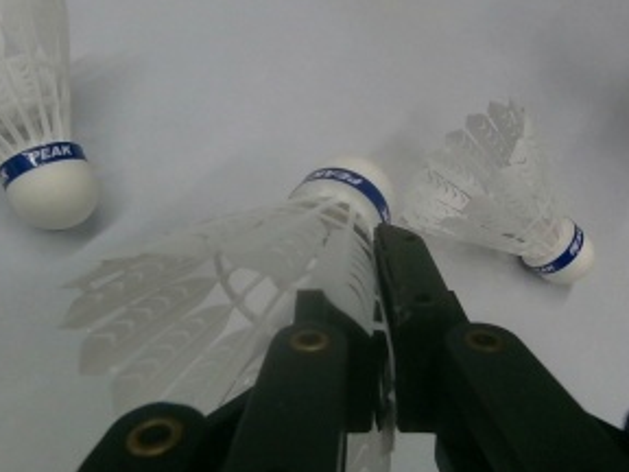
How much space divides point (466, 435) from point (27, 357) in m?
0.132

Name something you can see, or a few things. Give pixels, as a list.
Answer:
- held shuttlecock (298, 258)

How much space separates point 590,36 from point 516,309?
23.7 centimetres

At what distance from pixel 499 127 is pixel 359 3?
128 mm

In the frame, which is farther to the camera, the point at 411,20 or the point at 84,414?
the point at 411,20

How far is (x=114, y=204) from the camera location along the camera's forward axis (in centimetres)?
17.2

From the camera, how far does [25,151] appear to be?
143 millimetres

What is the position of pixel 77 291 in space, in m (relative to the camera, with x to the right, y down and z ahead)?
(-0.076, 0.018, 0.152)

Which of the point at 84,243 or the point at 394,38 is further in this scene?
the point at 394,38

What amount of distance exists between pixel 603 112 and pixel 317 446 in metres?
0.312

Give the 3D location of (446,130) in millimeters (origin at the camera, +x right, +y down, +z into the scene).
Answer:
(68, -54, 241)

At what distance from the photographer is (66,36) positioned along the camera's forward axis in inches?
6.47

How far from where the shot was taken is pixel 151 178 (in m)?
0.181

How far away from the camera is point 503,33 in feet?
0.975

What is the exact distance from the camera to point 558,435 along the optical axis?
52mm

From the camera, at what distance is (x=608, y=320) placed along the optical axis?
21.3 centimetres

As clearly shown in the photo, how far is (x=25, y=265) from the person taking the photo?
0.154 metres

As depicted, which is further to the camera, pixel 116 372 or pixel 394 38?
pixel 394 38
